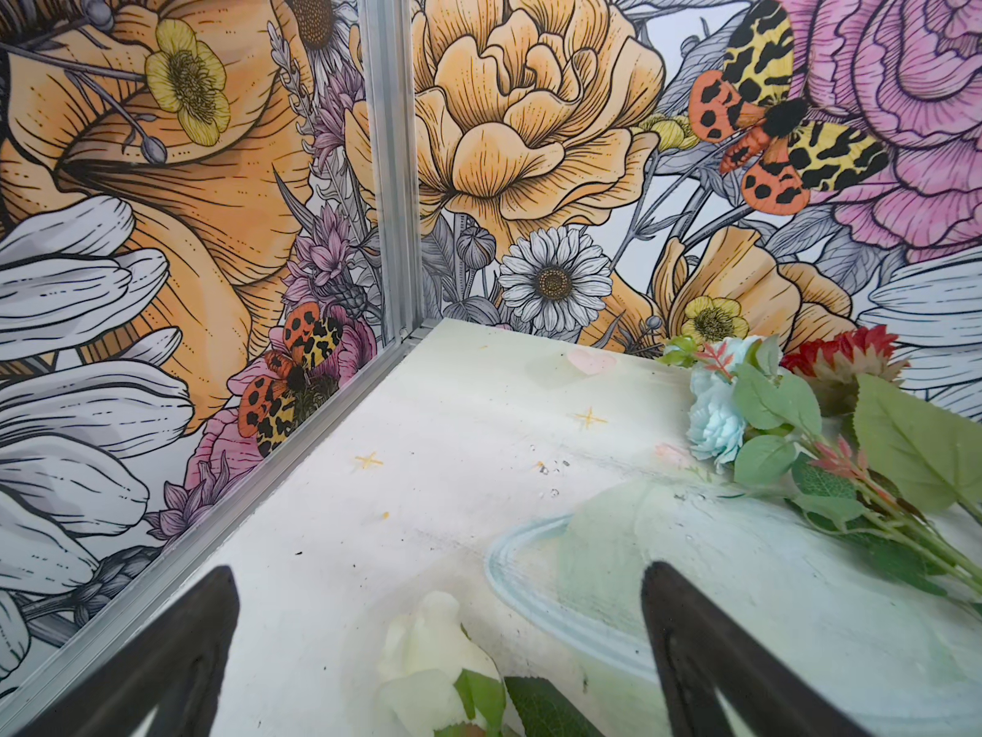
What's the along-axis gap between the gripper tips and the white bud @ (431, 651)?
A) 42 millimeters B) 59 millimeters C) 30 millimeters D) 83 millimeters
A
